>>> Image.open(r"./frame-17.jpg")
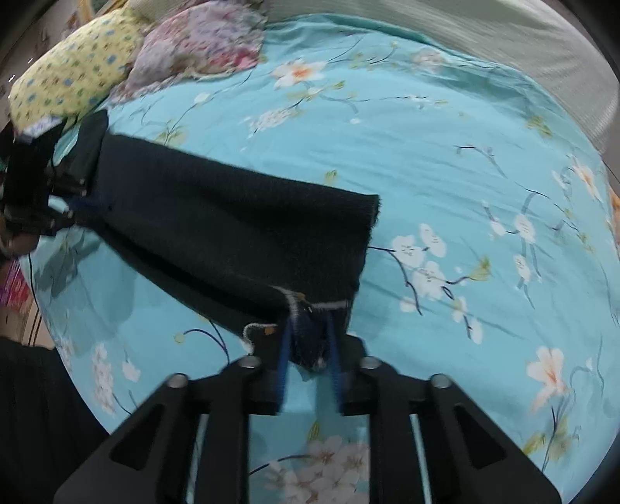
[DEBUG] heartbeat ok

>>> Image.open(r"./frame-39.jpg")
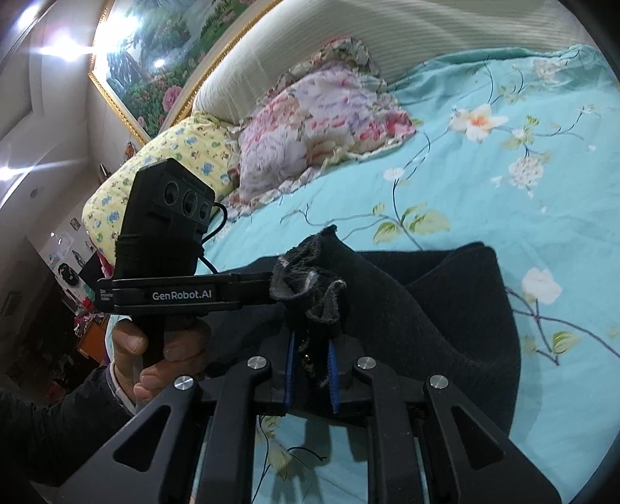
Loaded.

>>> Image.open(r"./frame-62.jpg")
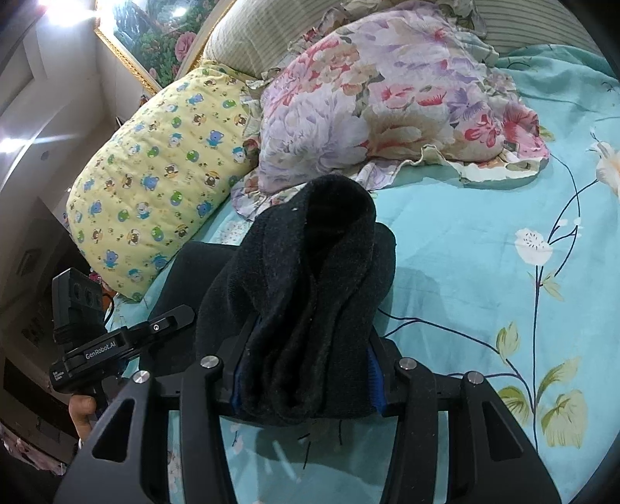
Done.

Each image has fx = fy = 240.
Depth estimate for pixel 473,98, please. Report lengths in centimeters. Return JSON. {"value_cm": 15.6}
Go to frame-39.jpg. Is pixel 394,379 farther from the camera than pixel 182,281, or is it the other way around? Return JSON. {"value": "pixel 182,281"}
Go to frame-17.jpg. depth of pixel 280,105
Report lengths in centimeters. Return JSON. {"value_cm": 28.5}
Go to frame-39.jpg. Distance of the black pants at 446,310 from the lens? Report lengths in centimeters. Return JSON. {"value_cm": 12.7}
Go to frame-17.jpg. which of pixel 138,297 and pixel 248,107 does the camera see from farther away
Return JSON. {"value": "pixel 248,107"}
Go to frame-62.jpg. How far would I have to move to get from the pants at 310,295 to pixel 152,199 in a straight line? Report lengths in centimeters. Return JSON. {"value_cm": 42.7}
